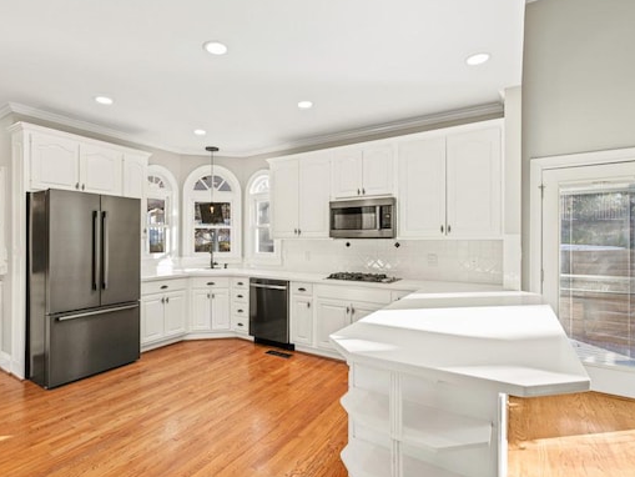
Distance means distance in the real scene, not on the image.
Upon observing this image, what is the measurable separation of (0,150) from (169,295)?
7.58 ft

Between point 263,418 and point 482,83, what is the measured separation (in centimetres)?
324

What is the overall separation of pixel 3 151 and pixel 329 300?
12.2ft

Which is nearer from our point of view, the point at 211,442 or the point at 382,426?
the point at 382,426

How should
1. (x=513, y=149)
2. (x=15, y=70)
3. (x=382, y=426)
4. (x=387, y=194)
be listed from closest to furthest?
1. (x=382, y=426)
2. (x=15, y=70)
3. (x=513, y=149)
4. (x=387, y=194)

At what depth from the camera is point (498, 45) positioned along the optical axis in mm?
2643

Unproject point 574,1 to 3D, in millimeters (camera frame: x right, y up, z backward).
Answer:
(2300, 2129, -3579)

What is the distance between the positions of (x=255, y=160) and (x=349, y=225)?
2045 mm

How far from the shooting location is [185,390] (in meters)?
3.11

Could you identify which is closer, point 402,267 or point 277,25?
point 277,25

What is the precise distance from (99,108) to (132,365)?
2.66m

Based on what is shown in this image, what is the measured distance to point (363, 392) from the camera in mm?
1585

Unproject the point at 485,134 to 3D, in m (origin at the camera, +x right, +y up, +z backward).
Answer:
(1.54, 0.96, -3.55)

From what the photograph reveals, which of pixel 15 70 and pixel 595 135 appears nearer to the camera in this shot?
pixel 15 70

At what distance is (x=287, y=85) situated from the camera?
10.5 ft

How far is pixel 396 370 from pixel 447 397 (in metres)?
0.45

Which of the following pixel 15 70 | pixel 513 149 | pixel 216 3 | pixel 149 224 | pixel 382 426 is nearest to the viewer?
pixel 382 426

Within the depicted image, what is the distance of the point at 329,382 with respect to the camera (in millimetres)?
3395

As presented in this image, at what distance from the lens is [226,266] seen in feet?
17.5

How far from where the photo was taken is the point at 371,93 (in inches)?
135

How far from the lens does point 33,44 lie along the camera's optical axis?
237 cm

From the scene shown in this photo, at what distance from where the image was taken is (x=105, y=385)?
10.4 feet

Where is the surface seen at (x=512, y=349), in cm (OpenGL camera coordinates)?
(69, -40, -136)
